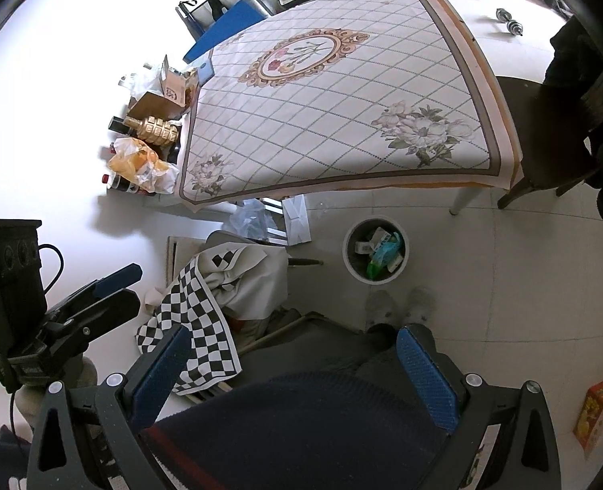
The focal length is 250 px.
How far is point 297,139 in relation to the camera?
49.9 centimetres

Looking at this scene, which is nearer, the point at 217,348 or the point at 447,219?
the point at 217,348

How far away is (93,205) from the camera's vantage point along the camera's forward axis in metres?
0.654

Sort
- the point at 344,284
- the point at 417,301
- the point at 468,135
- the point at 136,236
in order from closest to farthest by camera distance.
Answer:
1. the point at 468,135
2. the point at 136,236
3. the point at 417,301
4. the point at 344,284

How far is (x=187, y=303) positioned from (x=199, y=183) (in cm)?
42.8

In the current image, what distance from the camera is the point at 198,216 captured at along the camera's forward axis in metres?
1.087

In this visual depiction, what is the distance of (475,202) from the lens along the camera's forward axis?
0.894 m

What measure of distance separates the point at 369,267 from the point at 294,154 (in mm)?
524

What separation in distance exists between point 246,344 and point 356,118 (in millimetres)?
786

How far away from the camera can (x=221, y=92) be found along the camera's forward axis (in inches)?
25.53

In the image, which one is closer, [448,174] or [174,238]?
[448,174]

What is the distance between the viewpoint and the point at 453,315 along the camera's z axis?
90.2 centimetres

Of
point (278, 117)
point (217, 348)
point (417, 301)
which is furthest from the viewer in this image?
point (417, 301)

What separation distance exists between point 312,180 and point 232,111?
1.107 ft

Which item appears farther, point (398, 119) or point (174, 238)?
point (174, 238)

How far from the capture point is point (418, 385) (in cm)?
7.9

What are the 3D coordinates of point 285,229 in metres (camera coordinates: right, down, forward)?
(-0.086, -0.083, 1.313)

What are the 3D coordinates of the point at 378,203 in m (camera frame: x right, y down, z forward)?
(0.359, -0.195, 1.116)

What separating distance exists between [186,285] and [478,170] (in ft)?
2.989

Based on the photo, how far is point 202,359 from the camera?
684 millimetres

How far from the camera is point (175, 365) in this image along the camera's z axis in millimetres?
88

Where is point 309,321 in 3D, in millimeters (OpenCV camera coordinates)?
(38, 354, 1120)

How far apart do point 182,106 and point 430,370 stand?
0.919 m
